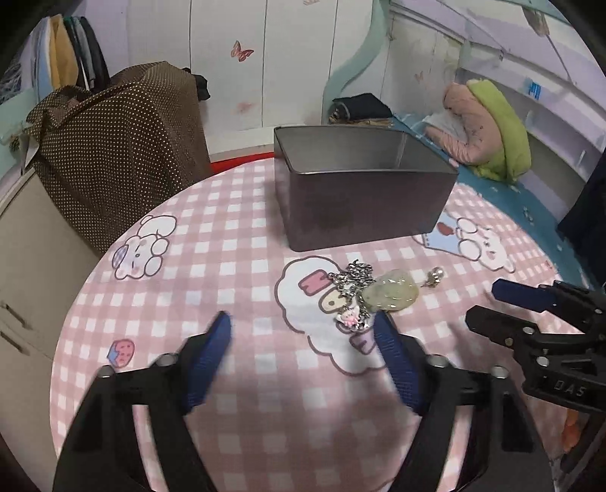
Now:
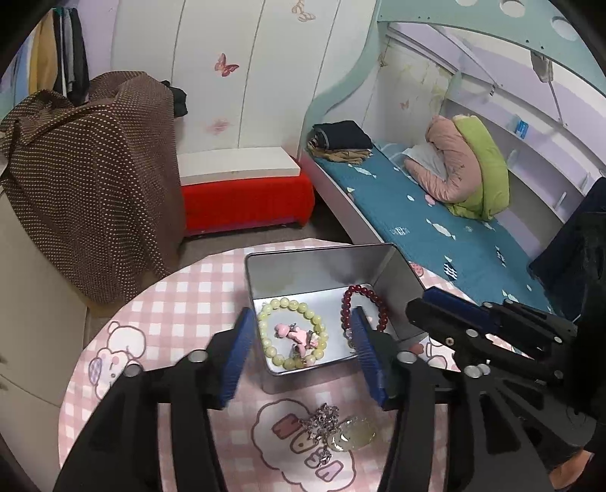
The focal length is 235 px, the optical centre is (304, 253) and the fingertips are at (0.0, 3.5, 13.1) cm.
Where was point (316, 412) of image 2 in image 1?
[348, 269]
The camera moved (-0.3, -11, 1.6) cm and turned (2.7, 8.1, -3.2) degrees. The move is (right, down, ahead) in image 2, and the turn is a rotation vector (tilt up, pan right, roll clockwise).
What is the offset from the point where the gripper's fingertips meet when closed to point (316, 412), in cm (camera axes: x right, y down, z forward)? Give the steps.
In image 1: (348, 269)
Lens distortion: too large to triangulate
Estimated depth ~ 16.1 cm
Right of the camera ~ 1.0 cm
Down from the camera ~ 13.2 cm
From the fingertips = (right, down, depth) - fingertips = (1.0, 13.2, 16.1) - (0.0, 3.5, 13.1) = (1.0, 9.7, 3.0) cm
Would the fingertips close on that exact spot? no
